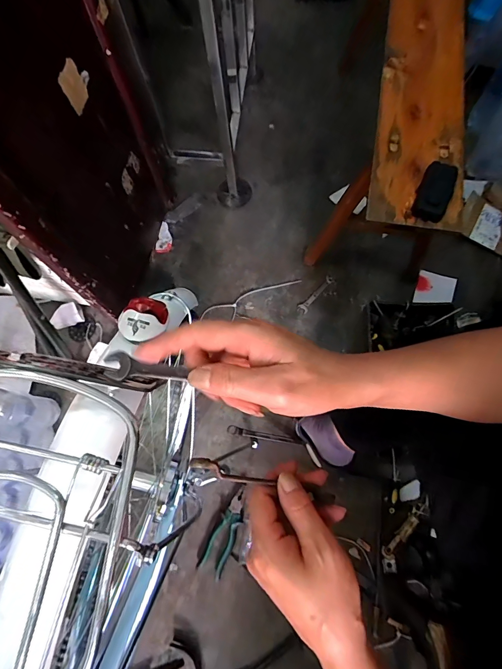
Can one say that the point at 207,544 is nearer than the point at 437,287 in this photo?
Yes

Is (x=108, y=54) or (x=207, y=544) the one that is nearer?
(x=108, y=54)

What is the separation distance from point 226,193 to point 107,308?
54.2 cm

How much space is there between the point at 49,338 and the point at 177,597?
639mm

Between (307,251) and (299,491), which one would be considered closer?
(299,491)

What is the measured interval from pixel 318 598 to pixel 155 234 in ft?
3.25

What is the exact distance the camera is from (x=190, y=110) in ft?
4.10

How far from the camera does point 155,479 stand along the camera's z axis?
1.879ft

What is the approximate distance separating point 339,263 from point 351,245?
0.07 metres

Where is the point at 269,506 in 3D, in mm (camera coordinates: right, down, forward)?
(15, 145, 300)

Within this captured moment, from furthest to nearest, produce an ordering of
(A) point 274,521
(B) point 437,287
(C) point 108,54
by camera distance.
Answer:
(B) point 437,287 → (C) point 108,54 → (A) point 274,521

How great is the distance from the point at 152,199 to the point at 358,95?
2.559 feet

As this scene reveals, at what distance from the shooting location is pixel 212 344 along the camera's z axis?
25.6 cm

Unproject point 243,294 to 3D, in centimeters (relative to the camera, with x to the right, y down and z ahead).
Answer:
(-2.0, -11.3, 100.0)

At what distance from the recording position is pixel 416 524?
0.78 metres

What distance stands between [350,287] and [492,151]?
0.67 meters

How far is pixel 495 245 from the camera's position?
102.2cm

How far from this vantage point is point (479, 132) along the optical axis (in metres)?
1.17

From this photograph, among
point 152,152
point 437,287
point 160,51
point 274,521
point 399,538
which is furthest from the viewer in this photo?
point 160,51

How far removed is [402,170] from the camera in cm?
63.4

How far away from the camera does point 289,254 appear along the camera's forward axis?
1.05 m

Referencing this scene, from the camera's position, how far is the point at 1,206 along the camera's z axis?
477 mm

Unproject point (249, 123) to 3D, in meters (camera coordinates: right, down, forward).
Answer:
(-0.004, -0.709, 1.196)
